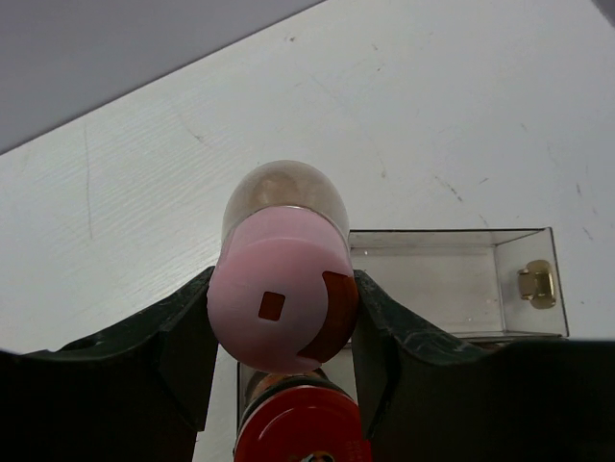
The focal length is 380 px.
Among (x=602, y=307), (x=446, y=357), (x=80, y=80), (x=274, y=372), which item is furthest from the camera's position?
(x=602, y=307)

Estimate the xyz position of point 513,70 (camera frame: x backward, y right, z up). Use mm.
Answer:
(-380, 217, 167)

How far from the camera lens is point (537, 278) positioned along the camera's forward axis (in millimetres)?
285

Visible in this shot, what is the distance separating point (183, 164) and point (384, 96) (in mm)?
196

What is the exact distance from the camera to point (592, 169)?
1.202 feet

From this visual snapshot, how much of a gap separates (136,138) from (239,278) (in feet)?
0.837

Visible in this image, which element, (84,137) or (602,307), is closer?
(84,137)

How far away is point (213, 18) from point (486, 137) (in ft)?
0.898

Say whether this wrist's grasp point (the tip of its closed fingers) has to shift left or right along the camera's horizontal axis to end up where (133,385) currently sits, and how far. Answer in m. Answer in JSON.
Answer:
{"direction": "left", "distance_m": 0.026}

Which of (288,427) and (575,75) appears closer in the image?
(288,427)

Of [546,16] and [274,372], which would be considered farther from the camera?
[546,16]

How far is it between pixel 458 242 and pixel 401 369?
0.284 metres

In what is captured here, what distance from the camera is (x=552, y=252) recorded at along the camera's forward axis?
0.273m

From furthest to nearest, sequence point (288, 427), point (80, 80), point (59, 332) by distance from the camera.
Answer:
1. point (80, 80)
2. point (59, 332)
3. point (288, 427)

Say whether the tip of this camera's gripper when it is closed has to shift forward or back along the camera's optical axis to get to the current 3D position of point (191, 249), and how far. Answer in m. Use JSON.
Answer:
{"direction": "forward", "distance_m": 0.156}

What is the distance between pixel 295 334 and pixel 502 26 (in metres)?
0.425

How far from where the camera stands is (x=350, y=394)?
297 millimetres

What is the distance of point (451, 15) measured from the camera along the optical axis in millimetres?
385

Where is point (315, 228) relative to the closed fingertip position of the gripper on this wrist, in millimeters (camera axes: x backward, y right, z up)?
(27, 10, 19)

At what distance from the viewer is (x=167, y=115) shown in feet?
1.068

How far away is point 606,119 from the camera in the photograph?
38.1 cm

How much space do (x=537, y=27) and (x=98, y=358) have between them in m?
0.500

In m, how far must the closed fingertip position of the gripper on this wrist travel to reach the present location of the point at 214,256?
0.170

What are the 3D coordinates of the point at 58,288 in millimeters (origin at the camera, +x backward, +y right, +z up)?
(-288, -186, -41)

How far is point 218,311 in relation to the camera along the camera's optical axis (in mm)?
117

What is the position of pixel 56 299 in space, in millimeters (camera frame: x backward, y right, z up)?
(-286, -187, -50)

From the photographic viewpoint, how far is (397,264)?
1.063ft
